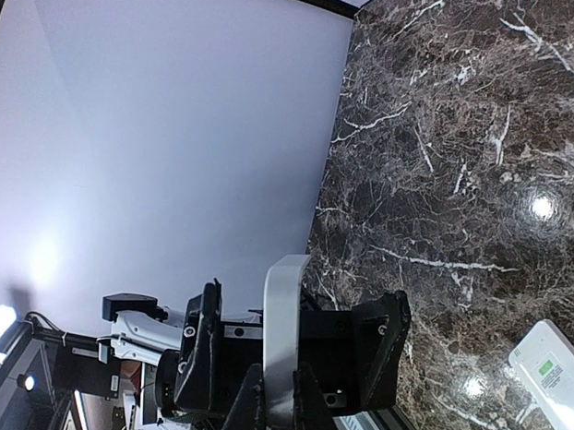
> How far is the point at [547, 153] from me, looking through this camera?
0.234 meters
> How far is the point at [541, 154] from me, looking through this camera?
0.241 meters
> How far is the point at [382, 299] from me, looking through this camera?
0.145 meters
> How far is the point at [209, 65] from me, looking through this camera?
0.669 meters
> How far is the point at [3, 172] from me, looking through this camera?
0.567 meters
